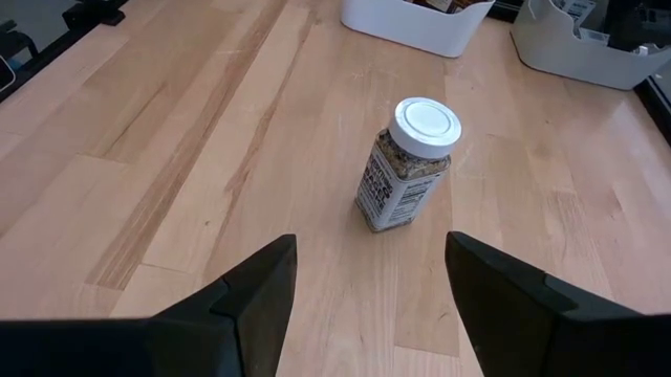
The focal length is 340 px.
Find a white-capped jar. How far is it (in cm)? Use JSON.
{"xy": [409, 160], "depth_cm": 22.0}
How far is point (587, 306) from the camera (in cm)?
6.1
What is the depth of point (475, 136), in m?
0.380
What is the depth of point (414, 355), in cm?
23.1
